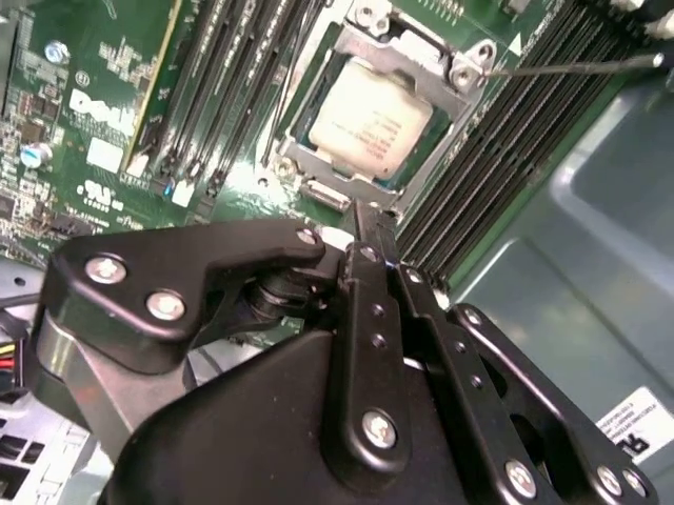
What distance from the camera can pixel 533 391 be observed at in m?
0.101

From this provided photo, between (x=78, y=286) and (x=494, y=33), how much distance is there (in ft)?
0.567

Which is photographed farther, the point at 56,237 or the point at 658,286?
the point at 56,237

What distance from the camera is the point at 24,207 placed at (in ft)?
0.629

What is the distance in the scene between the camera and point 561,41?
0.168m

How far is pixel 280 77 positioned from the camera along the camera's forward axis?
16.9 centimetres

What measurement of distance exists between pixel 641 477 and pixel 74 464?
0.231m

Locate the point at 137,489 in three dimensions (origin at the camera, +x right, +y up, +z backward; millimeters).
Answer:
(-23, -28, -48)

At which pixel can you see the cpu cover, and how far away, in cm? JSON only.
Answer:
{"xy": [416, 54], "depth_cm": 16.3}

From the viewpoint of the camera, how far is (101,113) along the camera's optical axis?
172mm

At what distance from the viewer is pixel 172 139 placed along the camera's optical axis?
0.577 feet

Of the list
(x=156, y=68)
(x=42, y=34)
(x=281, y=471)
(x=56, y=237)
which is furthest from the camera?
(x=56, y=237)

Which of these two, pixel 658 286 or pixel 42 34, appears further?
pixel 42 34

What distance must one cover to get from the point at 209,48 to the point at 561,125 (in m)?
0.155

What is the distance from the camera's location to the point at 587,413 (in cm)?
13.9

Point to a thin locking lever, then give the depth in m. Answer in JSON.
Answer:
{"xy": [574, 68], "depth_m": 0.128}

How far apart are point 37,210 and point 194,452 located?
0.615ft

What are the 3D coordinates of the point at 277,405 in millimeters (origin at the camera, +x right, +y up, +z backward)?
(-9, -25, -67)

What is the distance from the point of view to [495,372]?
108 mm
